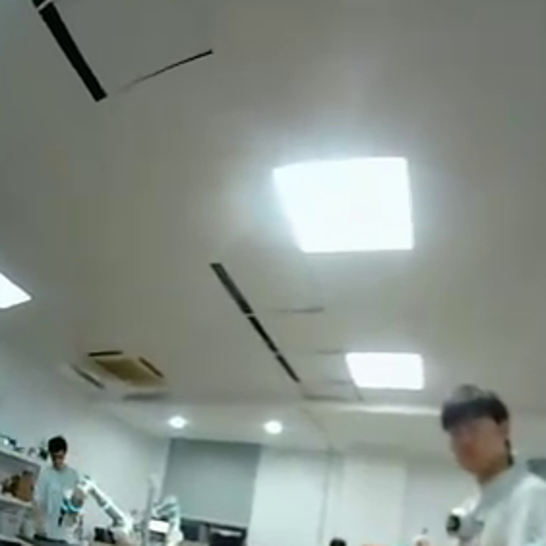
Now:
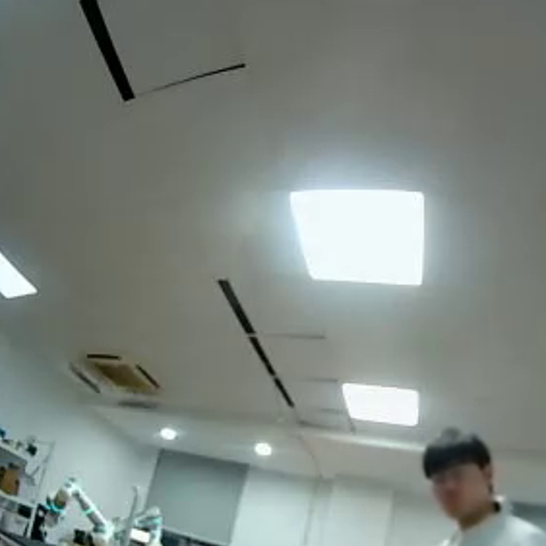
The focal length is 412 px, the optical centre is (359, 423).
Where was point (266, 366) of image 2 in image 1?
[267, 344]
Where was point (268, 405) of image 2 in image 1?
[273, 383]
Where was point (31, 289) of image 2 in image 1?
[26, 297]
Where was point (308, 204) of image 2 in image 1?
[292, 179]
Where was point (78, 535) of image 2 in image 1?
[98, 533]
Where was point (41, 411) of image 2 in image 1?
[49, 415]
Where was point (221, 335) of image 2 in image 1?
[220, 319]
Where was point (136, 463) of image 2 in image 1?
[149, 455]
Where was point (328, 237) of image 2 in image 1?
[315, 210]
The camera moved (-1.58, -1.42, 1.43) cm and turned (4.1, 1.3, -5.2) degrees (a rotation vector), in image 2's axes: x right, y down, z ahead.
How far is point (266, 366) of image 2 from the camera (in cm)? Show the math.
Match in image 1: (267, 344)
Lens distortion: small
With the camera's turn undone = (267, 344) rotated by (-4.1, -1.3, 5.2) degrees = (264, 365)
Disparity in x = 264 - 266 = -2 px, too small to triangulate
Estimated depth ~ 320.4 cm
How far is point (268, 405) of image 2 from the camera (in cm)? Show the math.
Match in image 1: (273, 383)
Lens distortion: small
With the camera's turn undone = (273, 383) rotated by (-4.1, -1.3, 5.2) degrees = (266, 404)
Disparity in x = 266 - 268 = -2 px, too small to triangulate
Estimated depth ~ 390.2 cm
